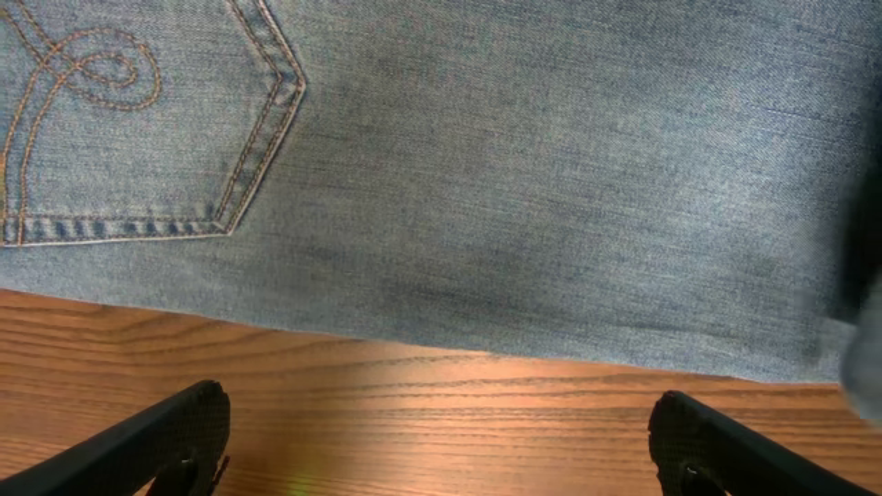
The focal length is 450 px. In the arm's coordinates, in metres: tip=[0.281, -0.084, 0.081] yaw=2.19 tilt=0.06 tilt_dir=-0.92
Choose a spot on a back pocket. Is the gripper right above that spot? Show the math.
Back pocket: pixel (126, 126)
Spot straight below the gripper: (454, 233)
Gap right in the image ≈ -0.117 m
Gap up in the image ≈ 0.041 m
Image right, in the arm's axes = (cos(yaw), sin(yaw)) = (cos(2.19), sin(2.19)) = (-0.580, 0.814)
Image up, in the arm's axes = (-sin(yaw), cos(yaw)) = (-0.814, -0.580)
Move = gap right × image right + gap up × image up = -0.117 × (-0.580, 0.814) + 0.041 × (-0.814, -0.580) = (0.034, -0.119) m
Target = tip + move = (0.281, -0.084) + (0.034, -0.119) = (0.315, -0.203) m
Length of the move = √(0.034² + (-0.119)²) = 0.124 m
Lined up (within 0.02 m)? 0.124 ≥ 0.02, so no
